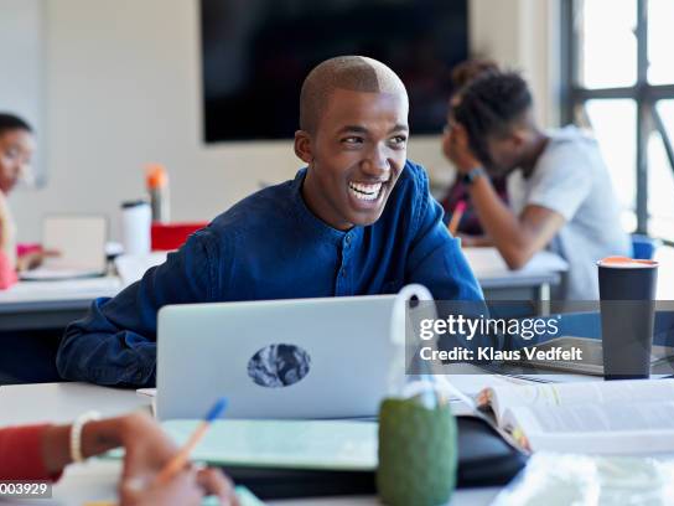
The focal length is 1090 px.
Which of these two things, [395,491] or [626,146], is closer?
[395,491]

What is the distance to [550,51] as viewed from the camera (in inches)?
214

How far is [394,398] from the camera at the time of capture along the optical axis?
117 cm

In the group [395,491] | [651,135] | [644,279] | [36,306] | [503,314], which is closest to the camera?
[395,491]

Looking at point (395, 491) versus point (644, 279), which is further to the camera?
point (644, 279)

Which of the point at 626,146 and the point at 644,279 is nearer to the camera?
the point at 644,279

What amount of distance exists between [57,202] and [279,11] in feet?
5.15

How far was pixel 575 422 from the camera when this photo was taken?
1.43 m

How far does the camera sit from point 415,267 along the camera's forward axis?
1924 mm

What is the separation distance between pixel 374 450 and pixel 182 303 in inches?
23.6

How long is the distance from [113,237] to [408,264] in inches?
135

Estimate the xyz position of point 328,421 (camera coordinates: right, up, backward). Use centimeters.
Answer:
(-1, -22, -141)

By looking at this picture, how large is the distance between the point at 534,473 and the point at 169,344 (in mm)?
470

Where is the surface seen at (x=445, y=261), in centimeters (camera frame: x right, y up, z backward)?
(19, -1, -193)

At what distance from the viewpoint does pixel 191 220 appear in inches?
233

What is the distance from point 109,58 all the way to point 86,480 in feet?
15.5

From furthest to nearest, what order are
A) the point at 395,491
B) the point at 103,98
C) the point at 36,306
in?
the point at 103,98 → the point at 36,306 → the point at 395,491

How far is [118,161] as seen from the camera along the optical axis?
19.1 feet

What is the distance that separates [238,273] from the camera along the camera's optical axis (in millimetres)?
1779

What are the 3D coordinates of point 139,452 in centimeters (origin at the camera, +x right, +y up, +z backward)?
(-20, -20, -110)

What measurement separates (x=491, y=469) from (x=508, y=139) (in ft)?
7.19

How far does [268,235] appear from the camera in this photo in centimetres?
180

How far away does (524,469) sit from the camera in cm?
129
